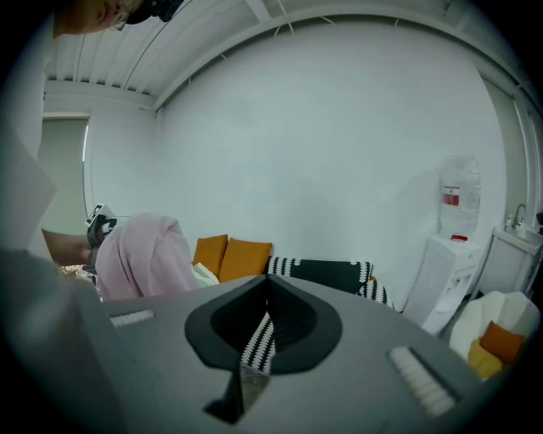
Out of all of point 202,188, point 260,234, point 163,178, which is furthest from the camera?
point 163,178

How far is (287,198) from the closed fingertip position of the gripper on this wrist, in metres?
0.910

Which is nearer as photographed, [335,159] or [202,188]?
[335,159]

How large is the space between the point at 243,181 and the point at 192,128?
1.055 m

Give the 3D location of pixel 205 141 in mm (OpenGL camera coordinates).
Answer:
(-678, 792, -1213)

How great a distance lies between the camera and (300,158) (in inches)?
34.72

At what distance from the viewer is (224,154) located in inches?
45.02

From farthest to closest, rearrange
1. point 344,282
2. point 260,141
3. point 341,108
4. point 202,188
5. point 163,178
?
point 163,178 > point 202,188 > point 260,141 > point 344,282 > point 341,108

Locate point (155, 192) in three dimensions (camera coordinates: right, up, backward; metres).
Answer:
(-1.868, 0.357, -1.718)

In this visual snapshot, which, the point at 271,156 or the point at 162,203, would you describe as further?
the point at 162,203

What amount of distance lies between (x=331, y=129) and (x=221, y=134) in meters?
1.007

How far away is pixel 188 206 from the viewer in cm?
149.0

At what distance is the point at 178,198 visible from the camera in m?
1.567

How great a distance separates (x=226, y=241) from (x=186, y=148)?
4.163ft

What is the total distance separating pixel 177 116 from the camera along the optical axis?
1.354 m

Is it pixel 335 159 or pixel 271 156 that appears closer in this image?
pixel 335 159

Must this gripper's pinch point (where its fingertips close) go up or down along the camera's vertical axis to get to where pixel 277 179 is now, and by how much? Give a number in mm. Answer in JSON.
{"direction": "up", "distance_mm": 329}

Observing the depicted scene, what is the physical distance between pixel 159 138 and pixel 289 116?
7.163 ft

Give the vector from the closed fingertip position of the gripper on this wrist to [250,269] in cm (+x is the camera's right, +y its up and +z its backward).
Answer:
(-13.7, -41.0, -91.5)

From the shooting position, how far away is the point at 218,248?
121.8cm

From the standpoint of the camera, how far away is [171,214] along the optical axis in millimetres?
1721

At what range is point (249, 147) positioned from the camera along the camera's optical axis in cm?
102.5

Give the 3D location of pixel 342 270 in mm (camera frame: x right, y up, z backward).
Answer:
(576, -439, -861)

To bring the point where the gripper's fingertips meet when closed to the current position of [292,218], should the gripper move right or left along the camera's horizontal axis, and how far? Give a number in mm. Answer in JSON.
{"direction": "right", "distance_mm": 200}

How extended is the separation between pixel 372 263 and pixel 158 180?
2.967 metres

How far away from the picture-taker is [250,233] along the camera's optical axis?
1.175 metres

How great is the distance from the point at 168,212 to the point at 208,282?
4.760 feet
